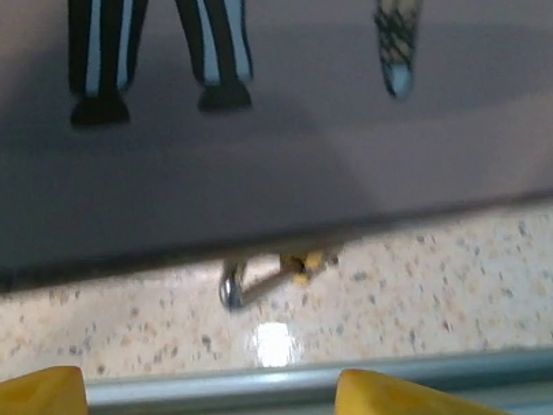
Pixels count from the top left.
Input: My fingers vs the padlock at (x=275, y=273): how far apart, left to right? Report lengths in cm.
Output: 2.0 cm to the right
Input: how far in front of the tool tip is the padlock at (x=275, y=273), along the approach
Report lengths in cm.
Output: 6.9 cm
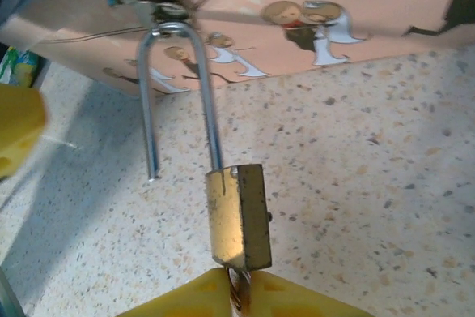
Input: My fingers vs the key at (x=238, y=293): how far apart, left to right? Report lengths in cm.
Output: 0.1 cm to the left
